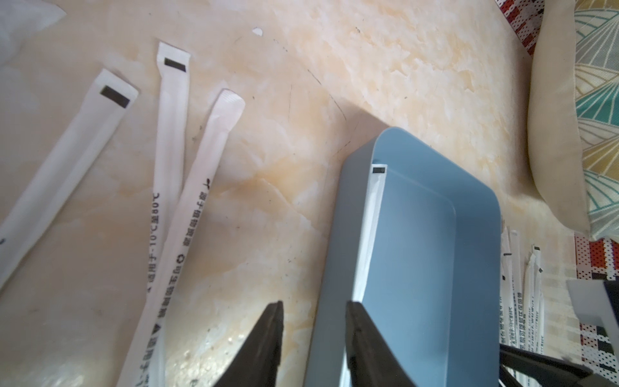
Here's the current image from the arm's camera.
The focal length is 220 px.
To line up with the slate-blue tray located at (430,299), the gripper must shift right.
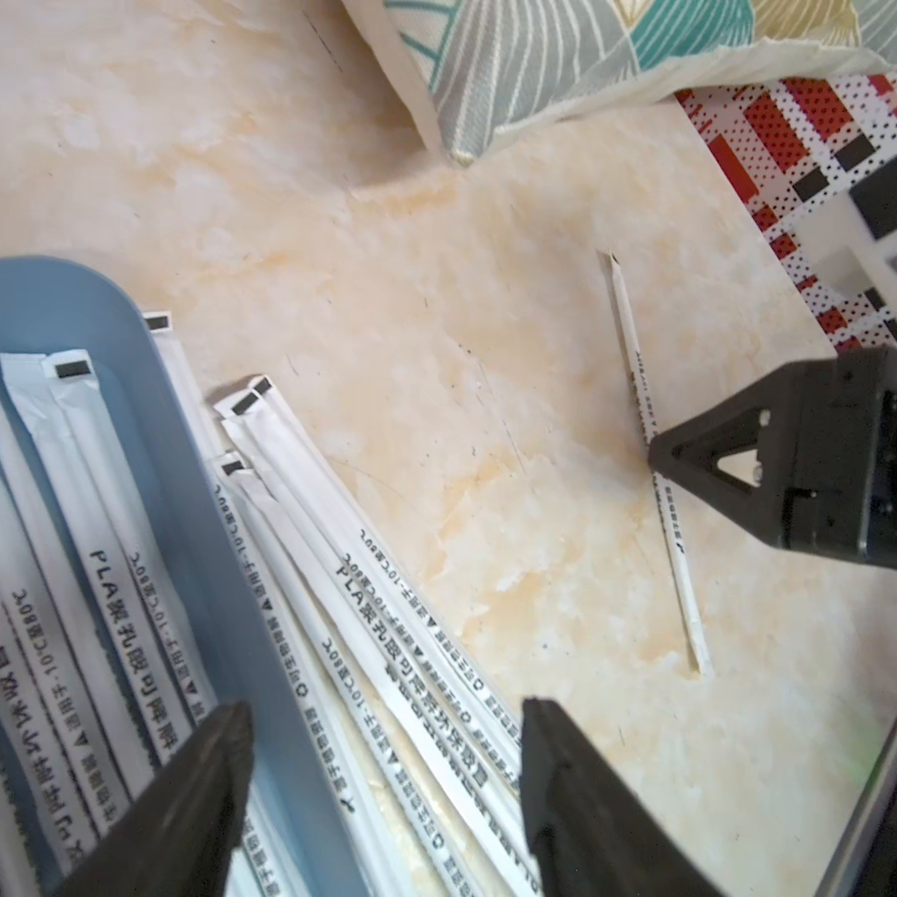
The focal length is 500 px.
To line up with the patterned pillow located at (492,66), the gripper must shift right.
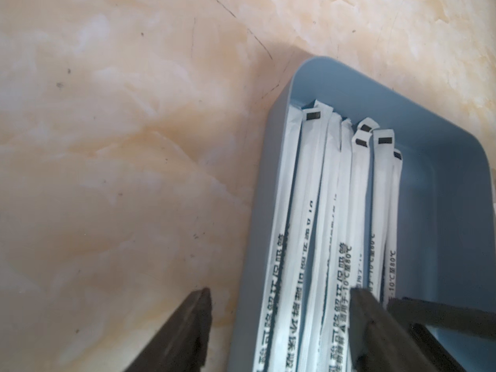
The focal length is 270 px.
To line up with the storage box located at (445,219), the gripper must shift right.
